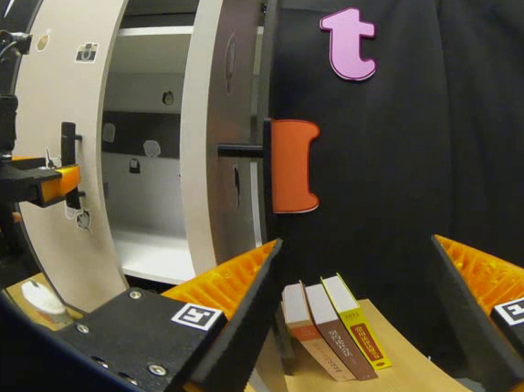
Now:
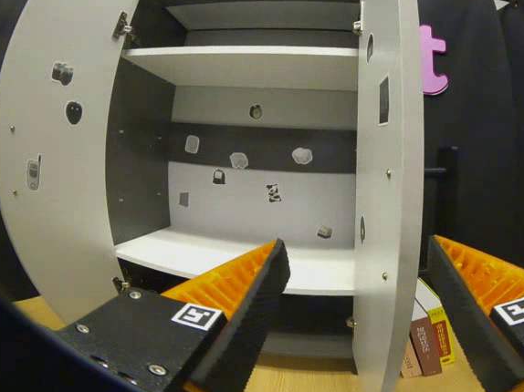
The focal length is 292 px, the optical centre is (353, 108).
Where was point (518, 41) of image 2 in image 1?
[455, 26]
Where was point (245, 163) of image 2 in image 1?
[157, 151]
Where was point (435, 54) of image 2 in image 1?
[363, 38]
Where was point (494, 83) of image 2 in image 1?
[425, 69]
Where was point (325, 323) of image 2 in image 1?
hidden
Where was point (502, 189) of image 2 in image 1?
[435, 178]
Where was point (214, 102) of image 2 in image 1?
[128, 89]
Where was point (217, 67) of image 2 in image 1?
[122, 51]
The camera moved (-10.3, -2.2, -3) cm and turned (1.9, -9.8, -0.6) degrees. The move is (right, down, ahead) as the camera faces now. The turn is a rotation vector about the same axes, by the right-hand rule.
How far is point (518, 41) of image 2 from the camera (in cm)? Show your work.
Same point in image 1: (455, 26)
Lens distortion: too large to triangulate
Estimated depth: about 118.7 cm
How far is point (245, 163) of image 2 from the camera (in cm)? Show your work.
Same point in image 1: (157, 151)
Lens distortion: too large to triangulate
Estimated depth: about 71.5 cm
